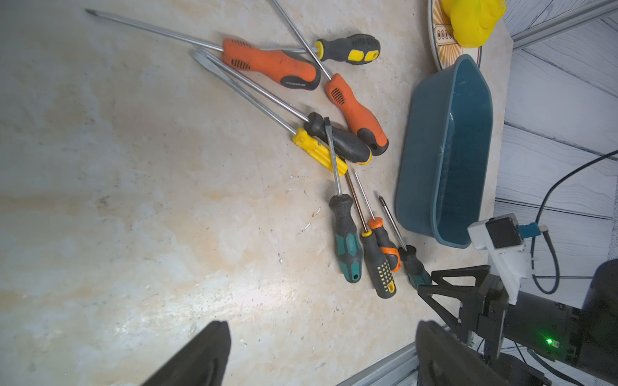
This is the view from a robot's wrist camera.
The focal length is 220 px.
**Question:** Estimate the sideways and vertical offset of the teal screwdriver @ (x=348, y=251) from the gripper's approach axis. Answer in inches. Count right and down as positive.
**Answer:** (1.4, 2.5)

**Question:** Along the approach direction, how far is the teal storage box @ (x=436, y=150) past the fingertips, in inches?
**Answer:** 8.4

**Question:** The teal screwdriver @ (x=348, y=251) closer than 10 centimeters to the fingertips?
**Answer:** nope

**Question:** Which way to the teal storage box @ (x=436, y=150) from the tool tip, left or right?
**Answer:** right

